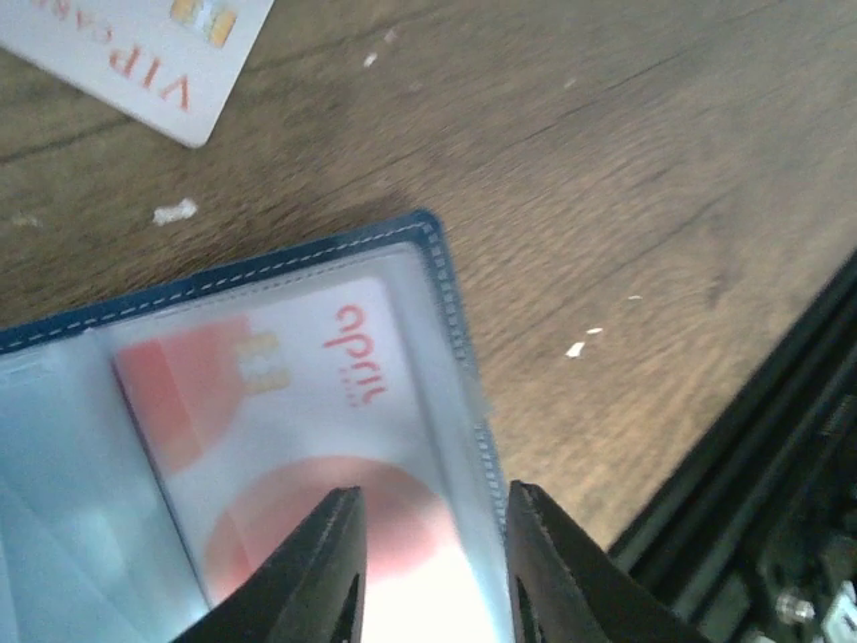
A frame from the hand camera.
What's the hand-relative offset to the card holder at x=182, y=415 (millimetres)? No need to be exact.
left by 49, up by 13, forward by 12

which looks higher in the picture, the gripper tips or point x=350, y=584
the gripper tips

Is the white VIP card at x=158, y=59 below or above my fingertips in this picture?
above

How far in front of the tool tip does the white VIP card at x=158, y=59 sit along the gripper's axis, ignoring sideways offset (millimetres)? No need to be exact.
47

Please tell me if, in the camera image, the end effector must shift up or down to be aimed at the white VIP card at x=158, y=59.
up

